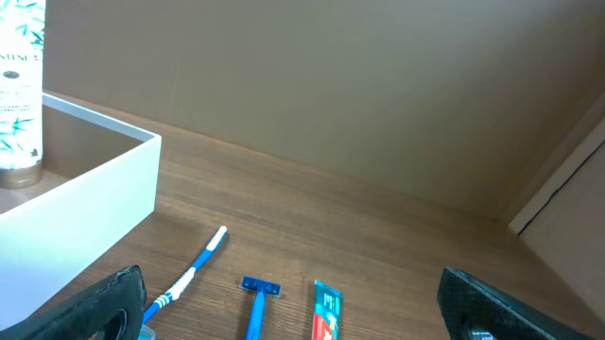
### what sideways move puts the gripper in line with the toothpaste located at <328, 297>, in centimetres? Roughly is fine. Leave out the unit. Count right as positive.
3

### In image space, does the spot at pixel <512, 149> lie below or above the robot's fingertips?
above

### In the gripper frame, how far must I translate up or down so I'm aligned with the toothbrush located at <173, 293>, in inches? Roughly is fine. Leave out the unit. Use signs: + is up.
-6

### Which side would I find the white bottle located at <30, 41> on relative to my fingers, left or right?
left

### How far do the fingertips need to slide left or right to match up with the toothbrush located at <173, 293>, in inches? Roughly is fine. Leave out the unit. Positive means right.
-5

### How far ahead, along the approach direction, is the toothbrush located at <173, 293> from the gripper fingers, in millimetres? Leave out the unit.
131

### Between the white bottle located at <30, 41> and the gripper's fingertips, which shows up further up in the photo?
the white bottle located at <30, 41>

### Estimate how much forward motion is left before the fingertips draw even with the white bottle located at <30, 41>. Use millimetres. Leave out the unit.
247

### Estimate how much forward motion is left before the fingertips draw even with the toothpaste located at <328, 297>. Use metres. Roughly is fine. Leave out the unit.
0.17

